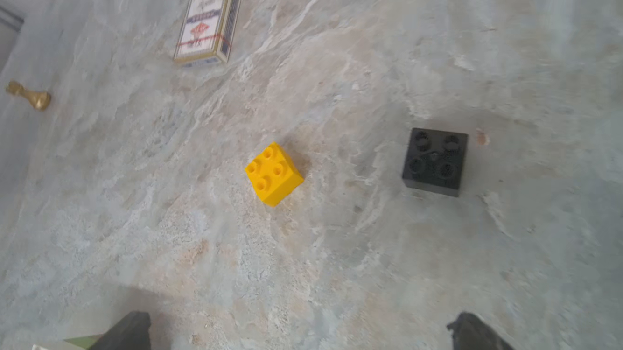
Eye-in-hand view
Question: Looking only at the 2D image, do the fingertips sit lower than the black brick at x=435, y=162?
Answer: Yes.

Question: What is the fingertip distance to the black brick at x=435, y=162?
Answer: 131 mm from the fingertips.

